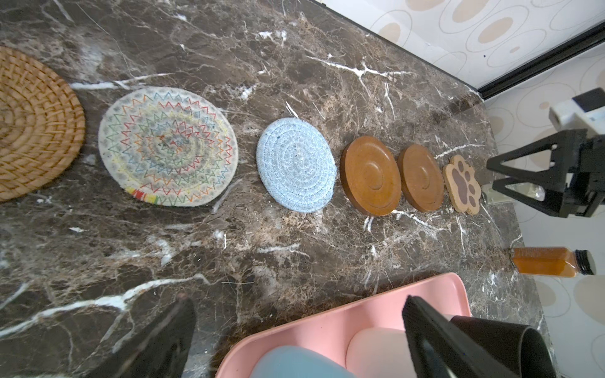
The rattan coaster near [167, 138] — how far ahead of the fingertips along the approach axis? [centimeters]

12.5 centimeters

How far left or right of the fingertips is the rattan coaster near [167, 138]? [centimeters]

Left: 11.4 centimeters

